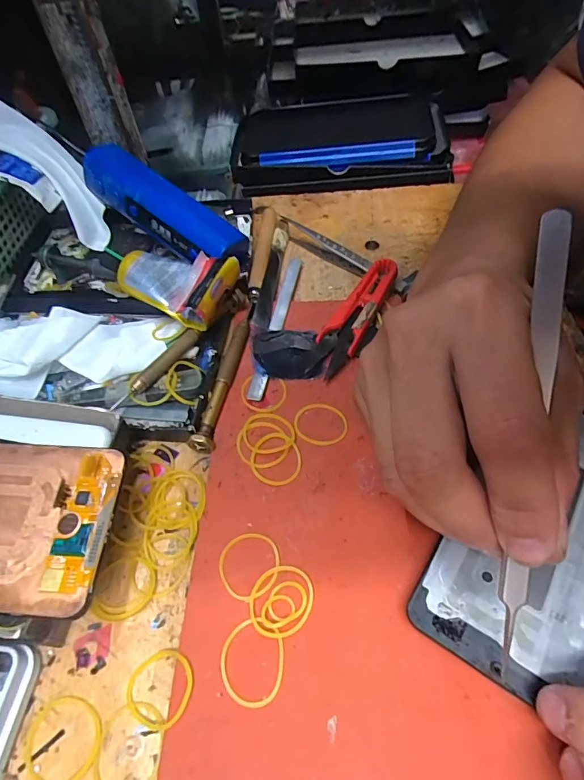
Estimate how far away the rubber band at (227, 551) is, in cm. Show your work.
Opposite edges: (268, 537), (225, 589)
Real size parallel to the image plane ≈ 3.0 cm
Apparent size = √((268 − 225)² + (589 − 537)²) = 67 px
Focal length ≈ 430 px
Depth = focal length × real size ÷ apparent size = 430 × 3.0 ÷ 67 = 19.3 cm
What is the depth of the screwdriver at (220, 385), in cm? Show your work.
Opposite edges: (244, 315), (200, 452)
Real size parallel to the image plane ≈ 8.4 cm
Apparent size = √((244 − 200)² + (452 − 315)²) = 144 px
Depth = focal length × real size ÷ apparent size = 430 × 8.4 ÷ 144 = 25.1 cm
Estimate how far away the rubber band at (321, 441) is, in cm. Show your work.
Opposite edges: (293, 425), (348, 425)
Real size parallel to the image plane ≈ 3.0 cm
Apparent size = 348 − 293 = 55 px
Depth = focal length × real size ÷ apparent size = 430 × 3.0 ÷ 55 = 23.5 cm
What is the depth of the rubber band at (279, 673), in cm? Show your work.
Opposite edges: (249, 618), (249, 708)
Real size parallel to the image plane ≈ 3.5 cm
Apparent size = 708 − 618 = 90 px
Depth = focal length × real size ÷ apparent size = 430 × 3.5 ÷ 90 = 16.7 cm
